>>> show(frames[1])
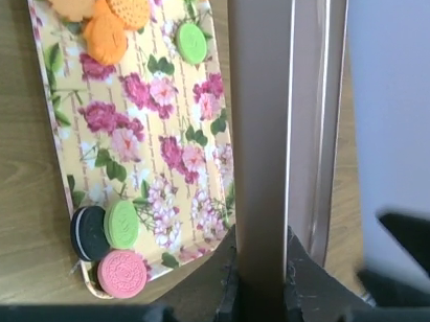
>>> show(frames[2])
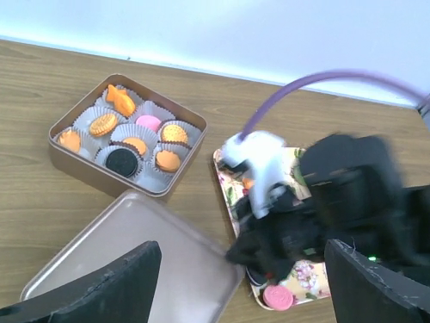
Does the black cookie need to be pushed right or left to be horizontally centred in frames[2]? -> right
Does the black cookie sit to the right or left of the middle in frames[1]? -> left
